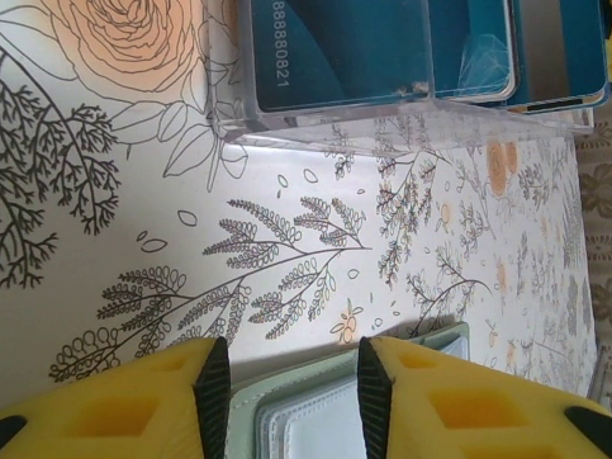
> How far into the scene is the floral cloth located at x=71, y=227, counting from the camera? Give it in inches.
3.4 inches
> Looking at the image, how far left or right of the fingertips is the floral cloth located at x=71, y=227? Give it in inches.
1.5 inches to the left
> What vertical jog, in the gripper frame, puts the fingertips in line with the floral cloth located at x=71, y=227? Give it in inches.
1.1 inches up
